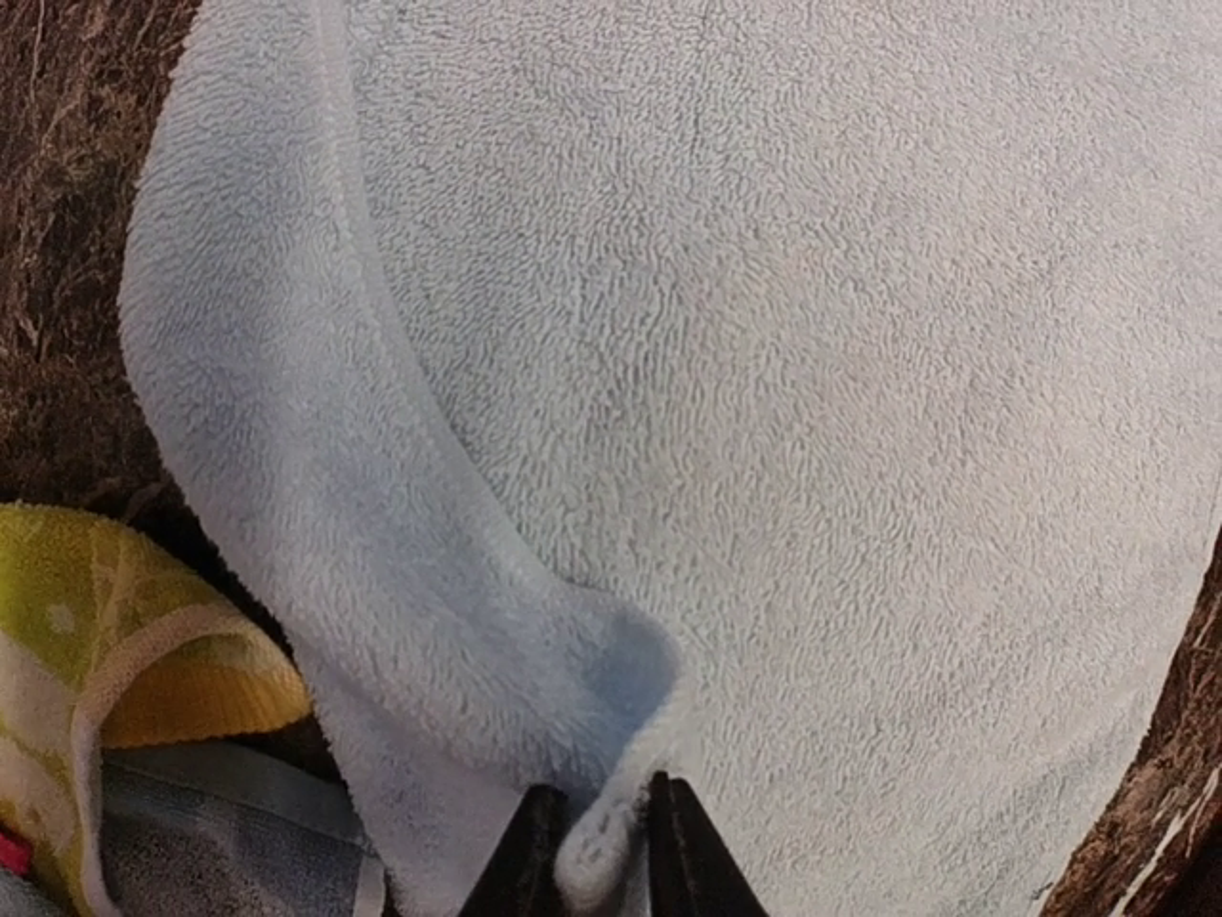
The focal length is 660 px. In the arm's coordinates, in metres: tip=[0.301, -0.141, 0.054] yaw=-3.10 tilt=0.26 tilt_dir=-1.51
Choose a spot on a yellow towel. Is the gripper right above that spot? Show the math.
Yellow towel: pixel (125, 650)
Spot straight below the gripper: (609, 693)
Offset right in the image ≈ -0.088 m
Offset up in the image ≈ 0.021 m
Image right, in the arm's axes = (cos(yaw), sin(yaw)) = (cos(-3.10), sin(-3.10)) = (-0.999, -0.042)
Image up, in the arm's axes = (-sin(yaw), cos(yaw)) = (0.042, -0.999)
Move = offset right · image right + offset up · image up = -0.088 · (-0.999, -0.042) + 0.021 · (0.042, -0.999) = (0.089, -0.017) m
Goal = tip + move = (0.301, -0.141) + (0.089, -0.017) = (0.390, -0.158) m
Length of the move = √(0.089² + (-0.017)²) = 0.091 m
Lined up (within 0.02 m)? 0.091 ≥ 0.02, so no
